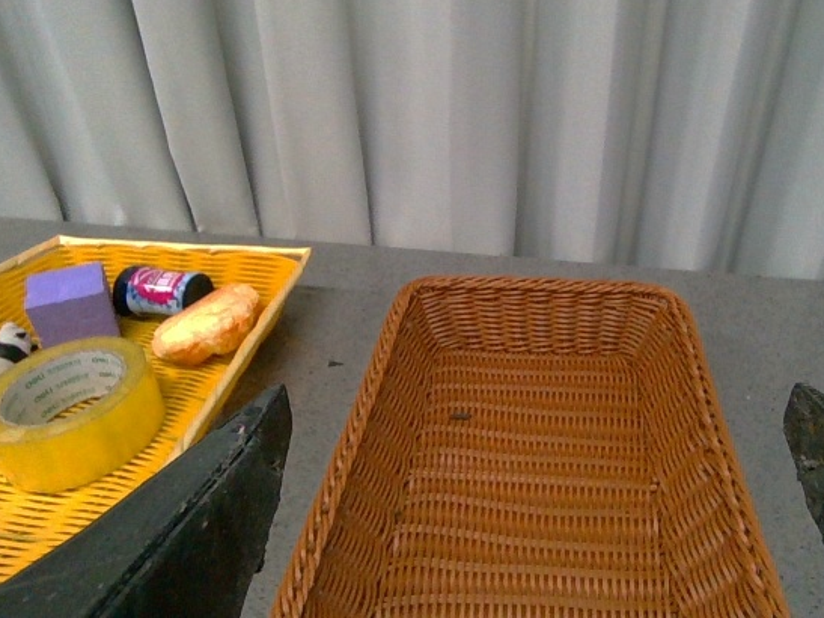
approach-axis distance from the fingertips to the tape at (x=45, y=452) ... 19.9 centimeters
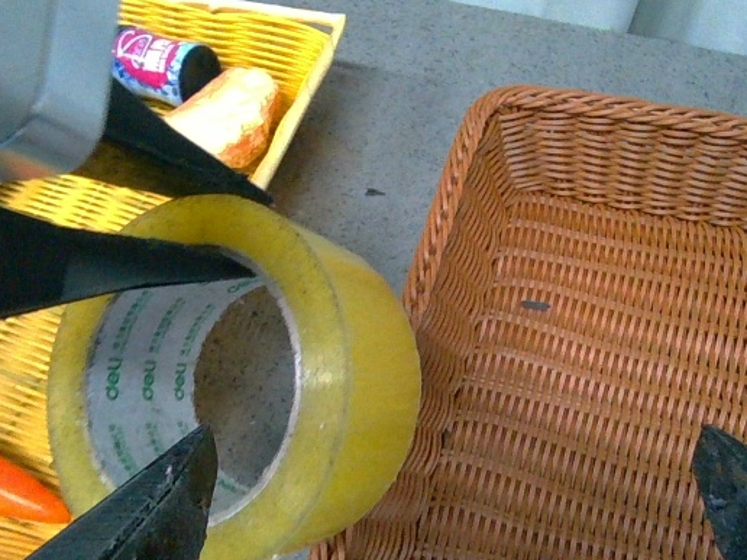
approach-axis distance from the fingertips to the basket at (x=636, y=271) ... 22.7 centimeters
